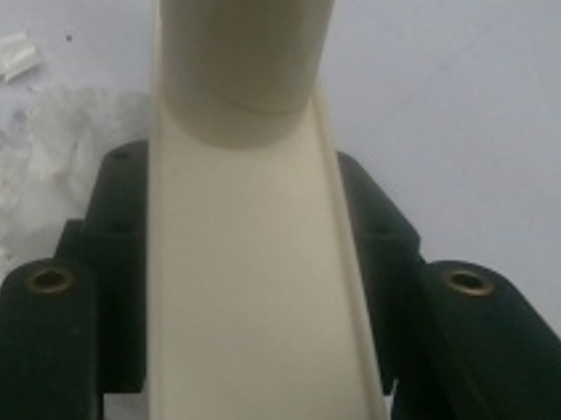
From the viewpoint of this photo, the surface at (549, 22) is 0.31 m away.
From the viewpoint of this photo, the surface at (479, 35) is 0.28 m away.
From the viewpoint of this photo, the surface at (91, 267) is 0.08 m away.
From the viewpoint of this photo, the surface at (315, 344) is 0.07 m away.
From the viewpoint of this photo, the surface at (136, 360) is 0.08 m away.
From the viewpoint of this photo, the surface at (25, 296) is 0.07 m away.
